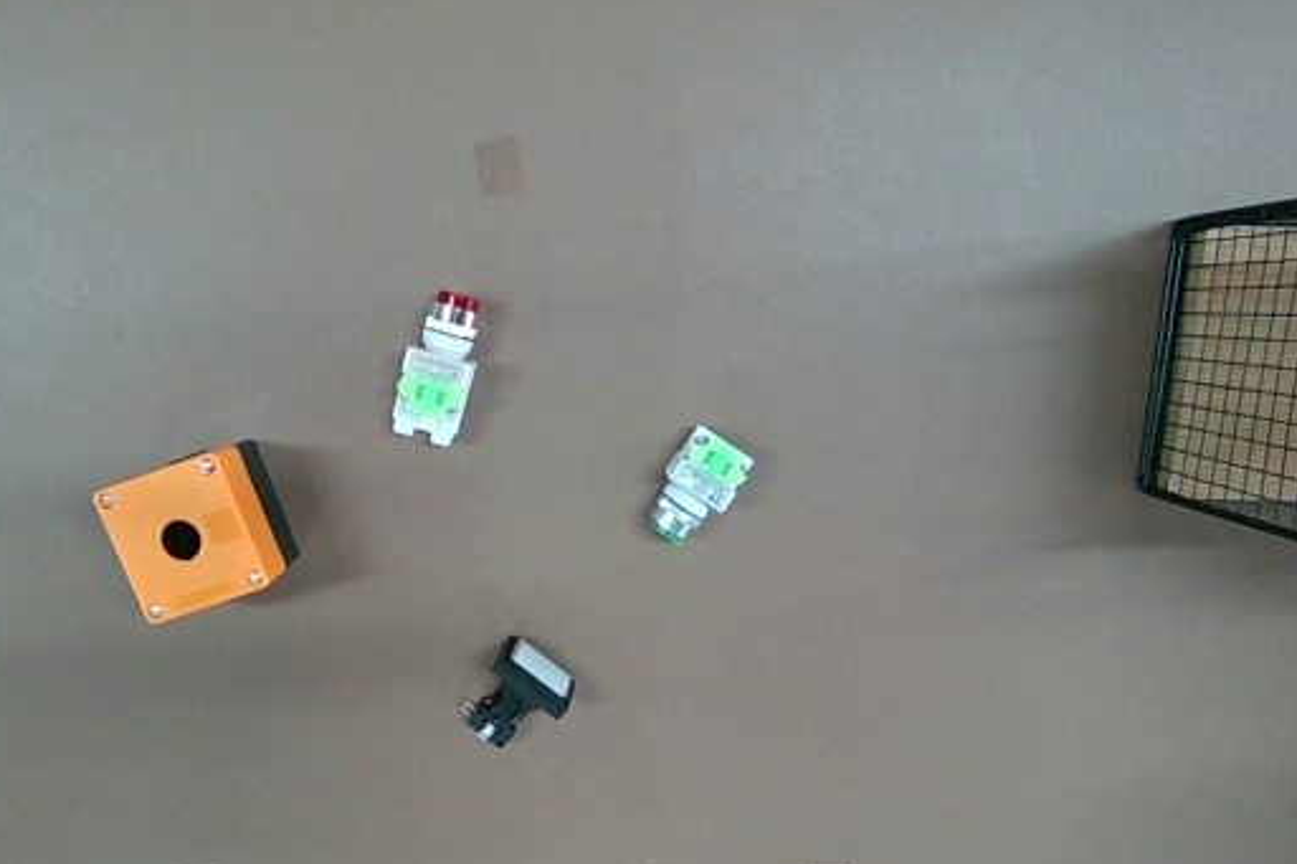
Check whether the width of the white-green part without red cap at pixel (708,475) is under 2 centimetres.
no
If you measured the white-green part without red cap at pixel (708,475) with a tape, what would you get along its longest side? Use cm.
6.6 centimetres
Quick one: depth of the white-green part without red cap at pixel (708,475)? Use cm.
55.0 centimetres
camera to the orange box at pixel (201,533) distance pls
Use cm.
51.8 centimetres
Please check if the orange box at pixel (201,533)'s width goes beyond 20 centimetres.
no
